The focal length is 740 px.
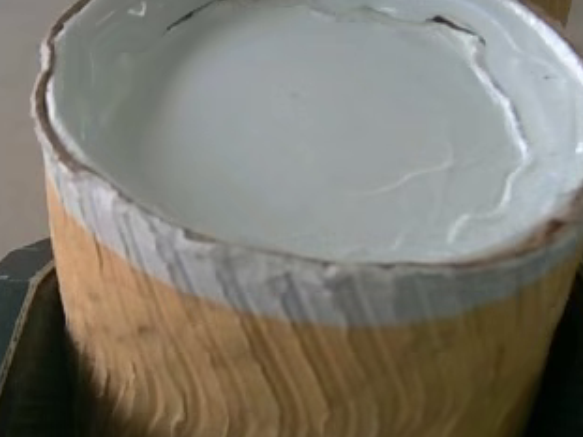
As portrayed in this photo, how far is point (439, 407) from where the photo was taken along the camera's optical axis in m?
0.063

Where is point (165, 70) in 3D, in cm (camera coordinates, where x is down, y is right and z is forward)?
(-1.6, -1.3, 7.8)

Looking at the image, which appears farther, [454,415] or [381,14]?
[381,14]

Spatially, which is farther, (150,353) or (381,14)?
(381,14)

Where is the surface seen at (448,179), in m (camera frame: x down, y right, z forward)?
(-0.004, 0.014, 0.068)

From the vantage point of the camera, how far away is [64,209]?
0.063 meters

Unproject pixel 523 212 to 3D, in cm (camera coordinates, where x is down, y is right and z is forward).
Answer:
(0.0, 1.9, 6.3)

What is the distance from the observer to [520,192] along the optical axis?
0.214 feet

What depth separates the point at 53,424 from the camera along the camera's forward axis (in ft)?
0.233

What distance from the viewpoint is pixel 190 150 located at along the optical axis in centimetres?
7.0

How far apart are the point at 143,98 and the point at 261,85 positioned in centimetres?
1.3

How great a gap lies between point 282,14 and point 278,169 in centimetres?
2.4

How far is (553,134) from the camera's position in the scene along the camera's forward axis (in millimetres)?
70

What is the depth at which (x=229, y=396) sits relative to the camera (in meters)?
0.060

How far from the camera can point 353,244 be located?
0.062 metres

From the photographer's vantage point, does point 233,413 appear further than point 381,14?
No

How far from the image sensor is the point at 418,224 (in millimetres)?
64

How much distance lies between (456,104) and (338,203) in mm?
19

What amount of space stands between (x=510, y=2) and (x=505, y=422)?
44 mm
